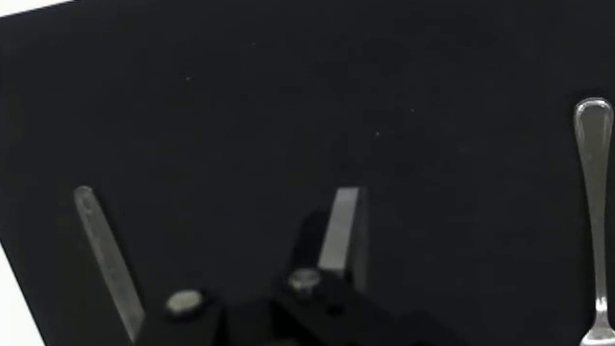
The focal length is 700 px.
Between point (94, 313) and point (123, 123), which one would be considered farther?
point (94, 313)

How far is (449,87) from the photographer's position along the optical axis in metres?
0.32

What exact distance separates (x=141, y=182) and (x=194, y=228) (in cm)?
3.5

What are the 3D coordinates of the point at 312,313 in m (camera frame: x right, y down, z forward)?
(0.001, 0.021, 0.109)

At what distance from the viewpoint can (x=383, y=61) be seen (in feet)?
1.06

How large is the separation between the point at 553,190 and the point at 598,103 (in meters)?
0.05

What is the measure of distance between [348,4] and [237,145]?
0.09 meters

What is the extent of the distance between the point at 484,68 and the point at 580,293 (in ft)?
0.42

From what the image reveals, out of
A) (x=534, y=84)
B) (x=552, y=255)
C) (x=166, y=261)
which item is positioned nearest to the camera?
(x=534, y=84)

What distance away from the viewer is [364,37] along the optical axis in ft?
1.06

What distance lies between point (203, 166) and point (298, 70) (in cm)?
7.2

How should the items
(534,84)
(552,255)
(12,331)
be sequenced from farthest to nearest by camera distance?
(12,331), (552,255), (534,84)

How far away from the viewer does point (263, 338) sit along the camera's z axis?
11.3 cm

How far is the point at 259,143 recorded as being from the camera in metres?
0.35

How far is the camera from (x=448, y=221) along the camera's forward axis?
1.131 feet

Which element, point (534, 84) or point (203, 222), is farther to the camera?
point (203, 222)

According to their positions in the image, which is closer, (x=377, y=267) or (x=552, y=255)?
(x=552, y=255)

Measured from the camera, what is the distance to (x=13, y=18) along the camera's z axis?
36.6 cm

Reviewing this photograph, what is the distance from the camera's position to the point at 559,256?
338mm

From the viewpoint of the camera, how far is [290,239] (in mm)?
369

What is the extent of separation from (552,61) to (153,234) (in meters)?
0.22

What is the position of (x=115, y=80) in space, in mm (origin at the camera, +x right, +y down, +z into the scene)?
(-92, -46, 361)

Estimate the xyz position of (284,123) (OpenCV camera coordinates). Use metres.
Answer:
(-0.010, -0.024, 0.347)
